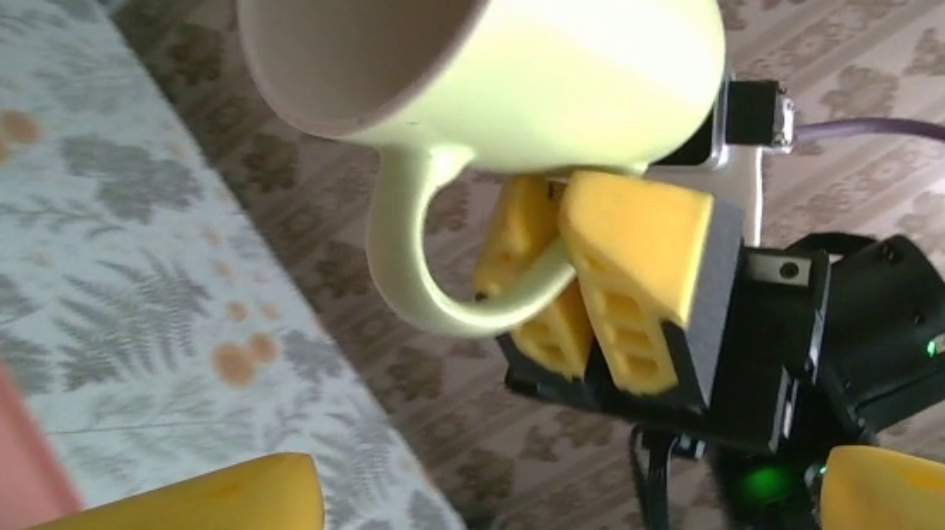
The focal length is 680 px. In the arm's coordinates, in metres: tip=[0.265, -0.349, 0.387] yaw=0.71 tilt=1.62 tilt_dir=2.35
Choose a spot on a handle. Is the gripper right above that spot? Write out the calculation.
Handle: at (424, 287)
Where the gripper would land: below the picture
Gap right in the picture: about -0.027 m
Gap up in the picture: about 0.033 m
Picture right, in the arm's axes = (cos(yaw), sin(yaw)) = (cos(0.71), sin(0.71)) = (0.758, 0.652)
Picture up, in the arm's axes = (-sin(yaw), cos(yaw)) = (-0.652, 0.758)
Move = gap right * picture right + gap up * picture up = -0.027 * (0.758, 0.652) + 0.033 * (-0.652, 0.758) = (-0.042, 0.007) m
Target = tip + move = (0.265, -0.349) + (-0.042, 0.007) = (0.223, -0.342) m
Distance to move = sqrt((-0.042)^2 + 0.007^2) = 0.043 m
Lined up (within 0.02 m)? 0.043 >= 0.02, so no
